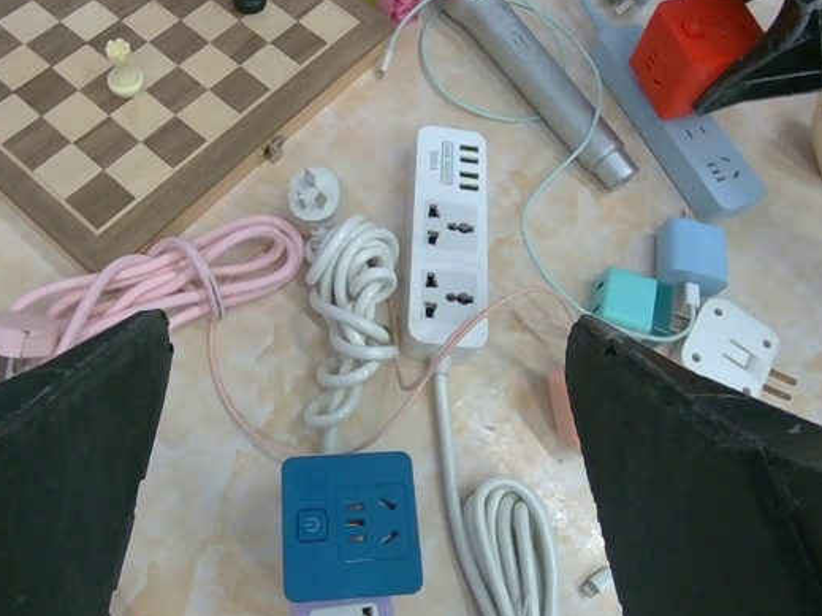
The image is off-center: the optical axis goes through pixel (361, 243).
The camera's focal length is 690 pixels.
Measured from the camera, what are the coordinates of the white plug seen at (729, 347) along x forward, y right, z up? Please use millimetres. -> (440, 238, -67)
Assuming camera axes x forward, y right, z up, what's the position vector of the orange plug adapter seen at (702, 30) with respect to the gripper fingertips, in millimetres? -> (300, 226, 160)
